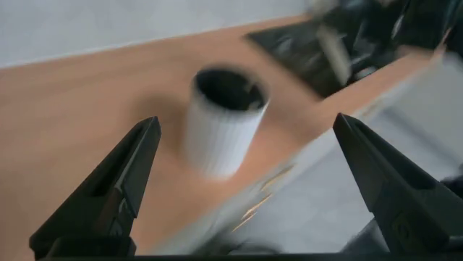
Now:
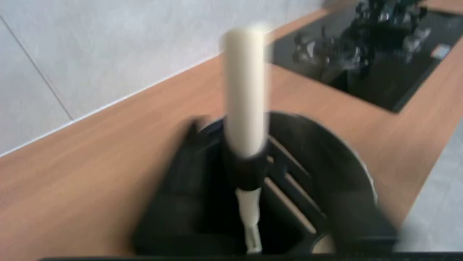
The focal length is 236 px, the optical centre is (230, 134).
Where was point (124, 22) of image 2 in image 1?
out of view
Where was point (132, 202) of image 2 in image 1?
[146, 117]
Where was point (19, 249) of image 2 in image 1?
[75, 128]
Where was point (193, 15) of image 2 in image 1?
out of view
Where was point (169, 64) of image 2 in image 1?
[177, 27]
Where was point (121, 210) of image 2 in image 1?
[139, 120]
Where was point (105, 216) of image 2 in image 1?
[129, 121]
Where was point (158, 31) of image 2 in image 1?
out of view
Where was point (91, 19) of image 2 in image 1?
out of view
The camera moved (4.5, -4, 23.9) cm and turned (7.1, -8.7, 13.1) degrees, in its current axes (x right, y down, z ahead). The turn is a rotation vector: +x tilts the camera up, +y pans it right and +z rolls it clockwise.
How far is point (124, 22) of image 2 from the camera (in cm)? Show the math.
In image 1: out of view, so can't triangulate
Depth by eye ≈ 52.8 cm
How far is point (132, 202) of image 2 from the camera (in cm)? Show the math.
In image 1: (146, 117)
Lens distortion: small
Corrected for the turn = (146, 117) rotated by (-7.1, 8.7, -13.1) degrees = (186, 161)
Shift in x = 186 − 132 = 54 px
Pixels from centre = 186 − 230 = -44 px
Depth = (focal length × move right − pixels from centre × move ahead) / shift = (236 × 4.5 − (-44) × 23.9) / 54 = (1062 − (-1051.6)) / 54 = 2113.6 / 54 = 39.1 cm
